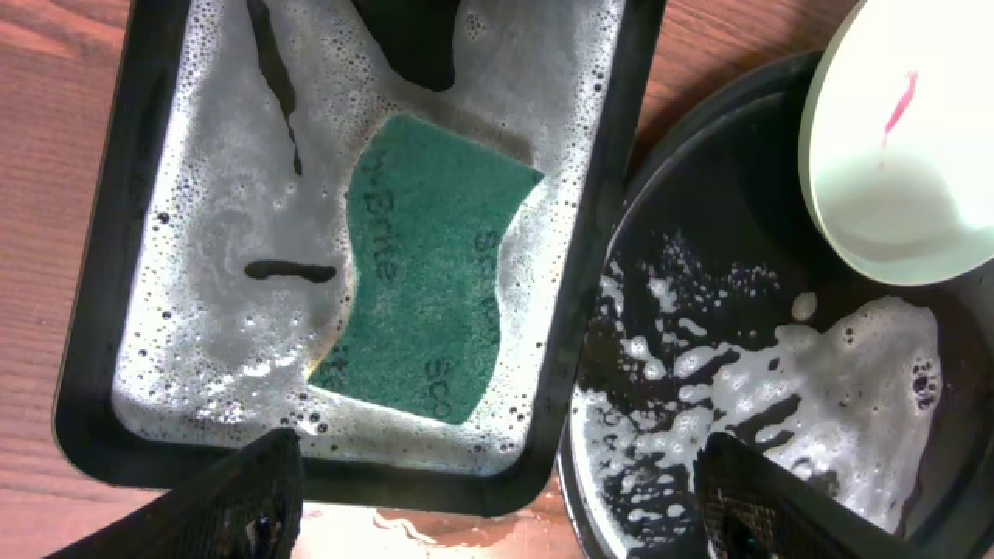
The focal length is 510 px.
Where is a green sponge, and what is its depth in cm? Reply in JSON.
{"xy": [427, 266], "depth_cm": 20.5}
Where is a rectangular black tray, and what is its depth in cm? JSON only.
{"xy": [107, 311], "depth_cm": 19.2}
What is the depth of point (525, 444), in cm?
24.3
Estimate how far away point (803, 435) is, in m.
0.299
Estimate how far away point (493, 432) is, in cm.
23.9
